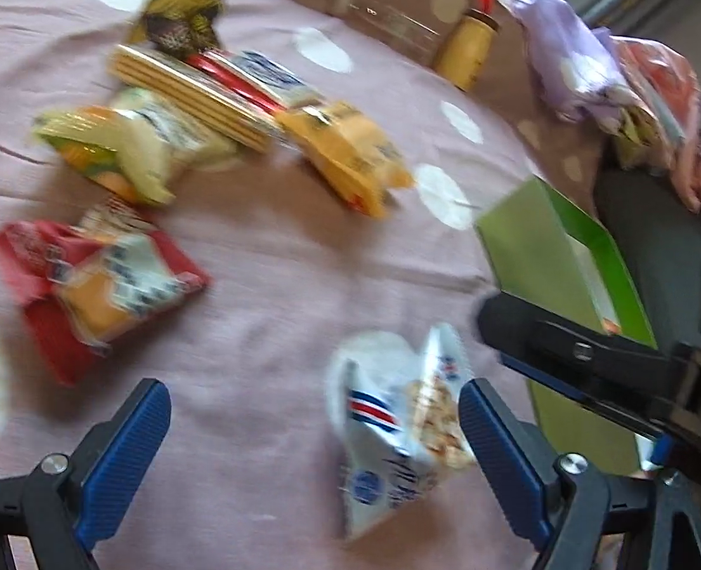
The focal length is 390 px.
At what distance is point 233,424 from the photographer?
141 millimetres

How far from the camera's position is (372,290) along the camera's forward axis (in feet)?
0.730

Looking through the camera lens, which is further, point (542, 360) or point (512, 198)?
point (512, 198)

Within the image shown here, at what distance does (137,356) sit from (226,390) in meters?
0.038

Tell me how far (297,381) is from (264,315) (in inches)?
1.32

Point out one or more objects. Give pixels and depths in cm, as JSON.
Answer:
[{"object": "green box", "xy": [552, 255], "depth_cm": 26.8}, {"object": "pink dotted bedspread", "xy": [255, 269], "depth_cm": 18.4}, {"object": "red packet", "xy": [96, 287], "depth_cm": 11.2}, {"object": "white popcorn packet", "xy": [401, 434], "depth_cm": 13.4}]

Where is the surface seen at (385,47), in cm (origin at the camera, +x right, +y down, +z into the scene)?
(5.3, -31.9, 45.6)

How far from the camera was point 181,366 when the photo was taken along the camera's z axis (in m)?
0.141

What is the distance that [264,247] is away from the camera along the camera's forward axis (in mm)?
194

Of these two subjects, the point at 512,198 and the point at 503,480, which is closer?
the point at 503,480

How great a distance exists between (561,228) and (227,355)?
249 millimetres

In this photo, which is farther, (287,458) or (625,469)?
(625,469)

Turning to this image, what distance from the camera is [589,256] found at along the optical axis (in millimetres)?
419

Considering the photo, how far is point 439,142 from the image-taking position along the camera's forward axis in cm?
38.0

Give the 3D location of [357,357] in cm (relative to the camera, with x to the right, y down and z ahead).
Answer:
(0.4, 3.6, 19.4)

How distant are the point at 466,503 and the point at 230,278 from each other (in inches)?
6.81

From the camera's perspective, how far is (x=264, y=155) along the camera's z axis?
0.226 meters

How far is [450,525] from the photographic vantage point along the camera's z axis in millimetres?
172
